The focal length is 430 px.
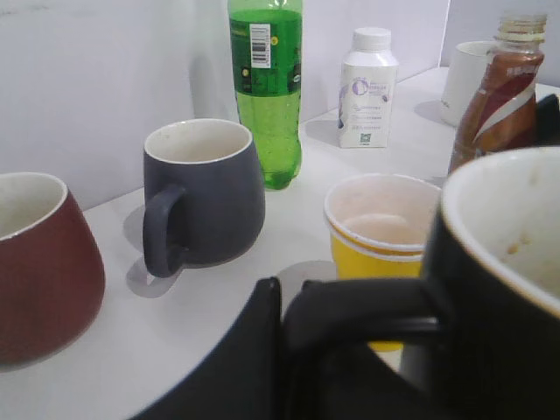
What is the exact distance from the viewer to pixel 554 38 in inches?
26.63

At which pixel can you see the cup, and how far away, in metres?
(507,290), 0.068 metres

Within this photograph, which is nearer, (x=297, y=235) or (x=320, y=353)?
(x=320, y=353)

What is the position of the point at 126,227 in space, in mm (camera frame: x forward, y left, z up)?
(367, 131, -27)

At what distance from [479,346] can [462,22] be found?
82.1 centimetres

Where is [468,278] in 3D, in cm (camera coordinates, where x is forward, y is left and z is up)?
(7.5, -3.3, -1.5)

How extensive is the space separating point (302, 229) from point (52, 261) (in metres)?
0.19

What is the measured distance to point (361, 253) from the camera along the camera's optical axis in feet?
0.71

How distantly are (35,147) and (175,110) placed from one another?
132mm

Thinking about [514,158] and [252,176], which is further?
[252,176]

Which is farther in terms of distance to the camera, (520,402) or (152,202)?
(152,202)

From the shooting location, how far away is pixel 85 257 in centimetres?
25.6

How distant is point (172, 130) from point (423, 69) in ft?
1.91

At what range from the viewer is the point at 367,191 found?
0.881 ft

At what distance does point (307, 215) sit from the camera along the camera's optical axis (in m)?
0.38

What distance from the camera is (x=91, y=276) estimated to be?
26.1 centimetres

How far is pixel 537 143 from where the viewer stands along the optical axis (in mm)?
336

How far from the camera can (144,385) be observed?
0.24 metres
